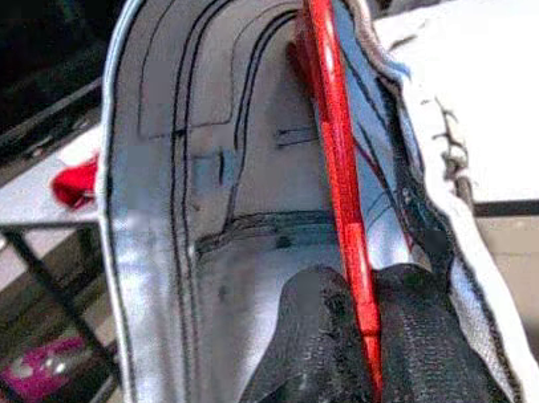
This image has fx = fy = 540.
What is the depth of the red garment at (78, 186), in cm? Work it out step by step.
Real span ≈ 5.4 cm
Edges: (71, 167), (85, 203)
Apparent span = √((85 − 71)² + (203 − 167)²) = 39 px
Depth = focal length × real span / apparent span = 540 × 5.4 / 39 = 74.8 cm
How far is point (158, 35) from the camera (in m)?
0.137
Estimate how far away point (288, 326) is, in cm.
7.4
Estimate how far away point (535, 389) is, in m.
0.074
